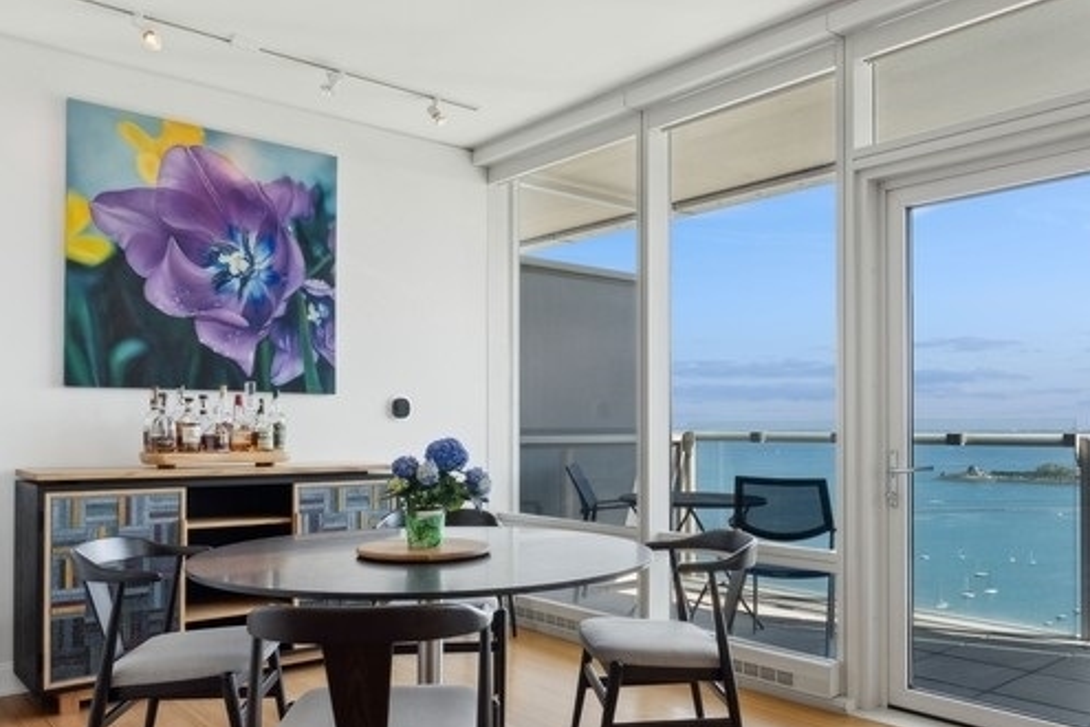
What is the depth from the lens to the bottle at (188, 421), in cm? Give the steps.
Edges: (187, 390), (187, 453)
Actual span across the line of sight ≈ 27.5 cm
Span in pixels = 453 − 390 = 63 px
Focal length ≈ 880 px
Distance from the camera = focal length × actual span ÷ span in pixels = 880 × 27.5 ÷ 63 = 384.1 cm
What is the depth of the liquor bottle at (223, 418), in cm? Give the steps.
Edges: (224, 386), (221, 451)
Actual span across the line of sight ≈ 29.6 cm
Span in pixels = √((224 − 221)² + (451 − 386)²) = 65 px
Distance from the camera = focal length × actual span ÷ span in pixels = 880 × 29.6 ÷ 65 = 400.7 cm
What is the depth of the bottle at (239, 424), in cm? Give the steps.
Edges: (240, 390), (240, 451)
Actual span across the line of sight ≈ 27.9 cm
Span in pixels = 451 − 390 = 61 px
Distance from the camera = focal length × actual span ÷ span in pixels = 880 × 27.9 ÷ 61 = 402.5 cm
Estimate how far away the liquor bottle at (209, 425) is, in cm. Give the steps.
Edges: (212, 392), (211, 452)
Actual span across the line of sight ≈ 27.7 cm
Span in pixels = √((212 − 211)² + (452 − 392)²) = 60 px
Distance from the camera = focal length × actual span ÷ span in pixels = 880 × 27.7 ÷ 60 = 406.3 cm
